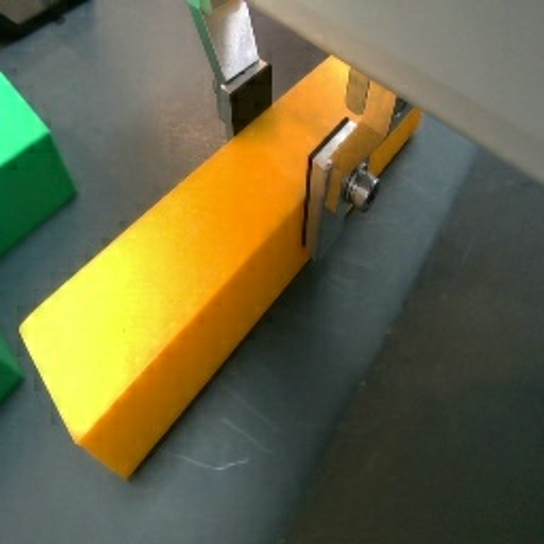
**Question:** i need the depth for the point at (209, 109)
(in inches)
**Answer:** 7.8 in

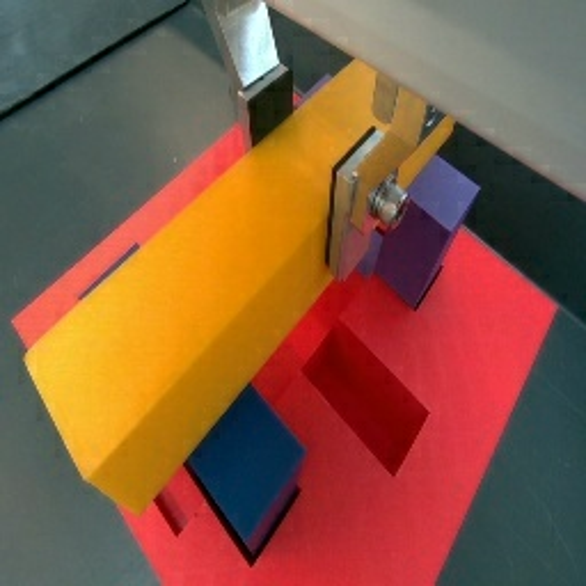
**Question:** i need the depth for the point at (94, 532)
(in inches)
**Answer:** 8.2 in

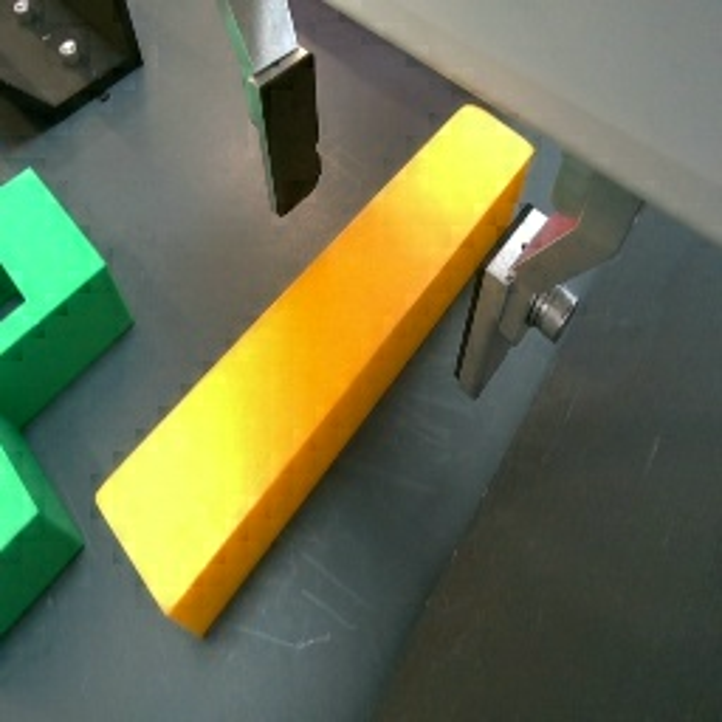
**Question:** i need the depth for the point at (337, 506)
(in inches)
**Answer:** 6.6 in

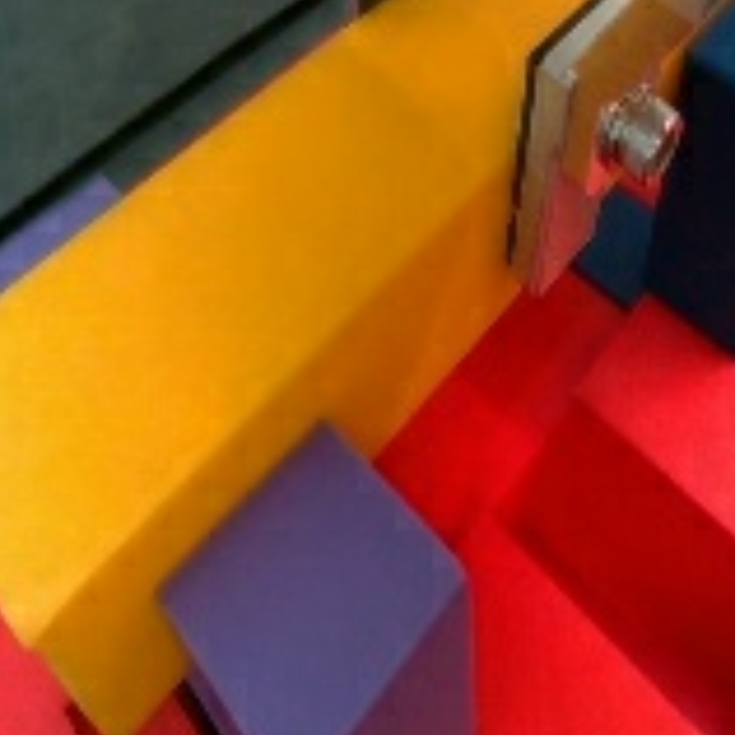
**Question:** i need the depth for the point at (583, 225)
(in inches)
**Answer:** 4.9 in

